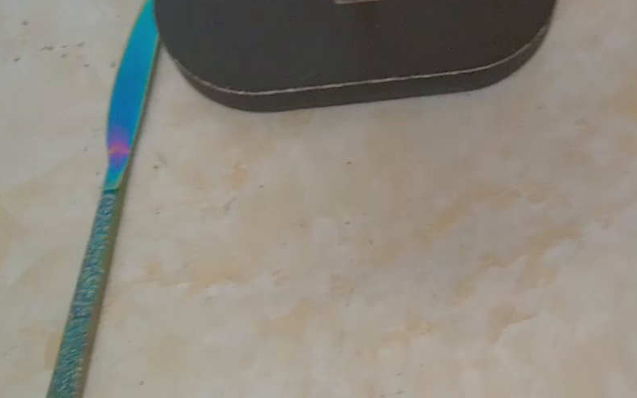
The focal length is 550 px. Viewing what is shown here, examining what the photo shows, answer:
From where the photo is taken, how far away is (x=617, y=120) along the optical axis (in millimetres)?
264

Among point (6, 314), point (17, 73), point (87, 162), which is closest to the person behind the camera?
point (6, 314)

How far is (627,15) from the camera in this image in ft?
0.928

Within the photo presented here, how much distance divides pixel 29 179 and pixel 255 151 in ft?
0.382

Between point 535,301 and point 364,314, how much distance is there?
82mm

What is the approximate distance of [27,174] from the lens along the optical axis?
31.8 centimetres

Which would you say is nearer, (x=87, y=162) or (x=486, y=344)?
(x=486, y=344)

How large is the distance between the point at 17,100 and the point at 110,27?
0.061 metres

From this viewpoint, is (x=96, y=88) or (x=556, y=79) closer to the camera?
(x=556, y=79)

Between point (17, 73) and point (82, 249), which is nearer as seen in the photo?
point (82, 249)

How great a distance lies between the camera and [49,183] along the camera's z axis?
12.34 inches

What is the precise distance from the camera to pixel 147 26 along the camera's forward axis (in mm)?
335

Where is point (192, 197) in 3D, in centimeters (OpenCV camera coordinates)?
(-6.0, 0.1, 29.5)

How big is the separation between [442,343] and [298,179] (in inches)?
4.19

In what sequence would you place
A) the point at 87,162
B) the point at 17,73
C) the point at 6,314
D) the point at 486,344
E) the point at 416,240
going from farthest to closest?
the point at 17,73 → the point at 87,162 → the point at 6,314 → the point at 416,240 → the point at 486,344

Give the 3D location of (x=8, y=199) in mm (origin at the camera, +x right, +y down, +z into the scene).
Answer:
(-152, 2, 315)

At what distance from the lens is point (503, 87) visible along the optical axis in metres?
0.283

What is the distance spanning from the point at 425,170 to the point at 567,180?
0.073m

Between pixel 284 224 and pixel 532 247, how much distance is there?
0.124 meters

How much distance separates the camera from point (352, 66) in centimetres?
28.1

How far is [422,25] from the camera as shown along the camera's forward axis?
0.282m

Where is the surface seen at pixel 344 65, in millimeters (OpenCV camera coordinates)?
(16, -62, 282)

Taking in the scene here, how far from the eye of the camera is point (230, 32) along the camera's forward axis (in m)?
0.304
